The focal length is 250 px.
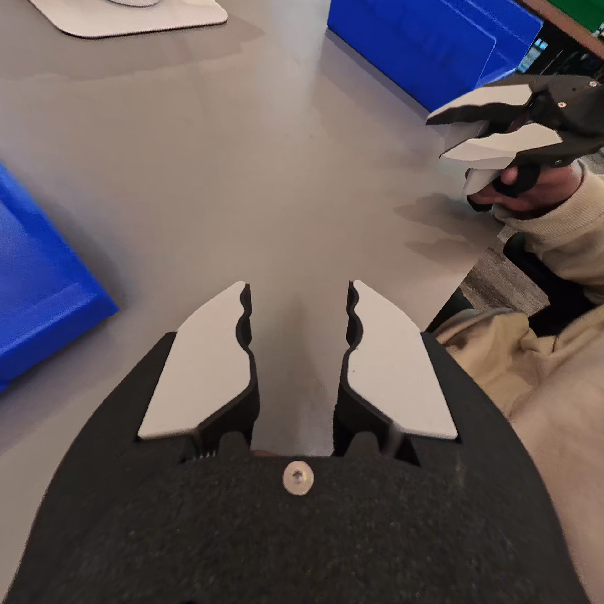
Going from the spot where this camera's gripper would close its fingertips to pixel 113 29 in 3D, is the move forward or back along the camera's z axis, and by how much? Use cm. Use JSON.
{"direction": "forward", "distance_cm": 15.4}

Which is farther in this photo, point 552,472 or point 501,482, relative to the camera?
point 552,472

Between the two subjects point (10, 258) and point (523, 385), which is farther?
point (523, 385)

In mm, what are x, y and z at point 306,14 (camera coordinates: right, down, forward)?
(8, -505, 445)

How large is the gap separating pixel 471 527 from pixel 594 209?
39.3 cm

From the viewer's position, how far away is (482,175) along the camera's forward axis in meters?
0.241

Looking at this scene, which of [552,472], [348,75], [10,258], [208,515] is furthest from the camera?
[348,75]

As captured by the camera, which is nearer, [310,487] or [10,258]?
[310,487]

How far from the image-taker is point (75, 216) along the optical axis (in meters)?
0.204

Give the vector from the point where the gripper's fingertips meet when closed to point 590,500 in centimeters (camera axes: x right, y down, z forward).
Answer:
(22.1, 16.1, 5.0)

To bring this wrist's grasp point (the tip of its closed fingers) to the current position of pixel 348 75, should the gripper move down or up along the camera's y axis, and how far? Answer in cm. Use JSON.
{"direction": "up", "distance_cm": 34.7}

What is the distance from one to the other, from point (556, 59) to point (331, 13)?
196.7 centimetres

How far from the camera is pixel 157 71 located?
0.966 feet

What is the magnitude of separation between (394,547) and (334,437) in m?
0.159

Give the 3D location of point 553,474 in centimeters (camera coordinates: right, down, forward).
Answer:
(21.7, 14.9, 21.9)

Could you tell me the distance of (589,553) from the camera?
0.594 ft

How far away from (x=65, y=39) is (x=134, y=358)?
1.220 feet

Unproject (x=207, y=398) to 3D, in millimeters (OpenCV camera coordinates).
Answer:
(-26, 26, 68)

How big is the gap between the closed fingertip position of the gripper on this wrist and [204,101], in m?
0.292

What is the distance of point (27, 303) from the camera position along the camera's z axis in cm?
17.1

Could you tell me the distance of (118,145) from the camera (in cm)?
24.0

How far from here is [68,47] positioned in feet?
0.900

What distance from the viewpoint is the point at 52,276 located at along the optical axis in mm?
181

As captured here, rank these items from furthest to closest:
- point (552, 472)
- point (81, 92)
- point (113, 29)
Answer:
1. point (113, 29)
2. point (81, 92)
3. point (552, 472)

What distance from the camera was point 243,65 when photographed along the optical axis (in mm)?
340

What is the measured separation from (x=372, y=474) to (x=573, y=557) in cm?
27.8

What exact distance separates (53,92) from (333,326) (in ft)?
1.157
